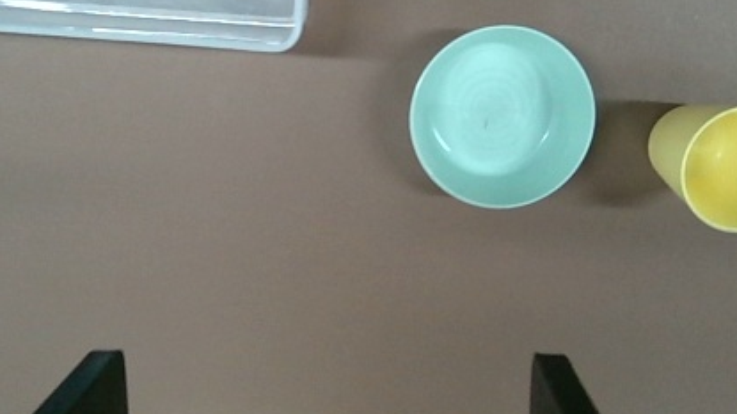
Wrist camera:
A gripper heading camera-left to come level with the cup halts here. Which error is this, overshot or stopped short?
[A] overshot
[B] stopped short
A

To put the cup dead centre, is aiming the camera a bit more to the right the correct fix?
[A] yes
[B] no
A

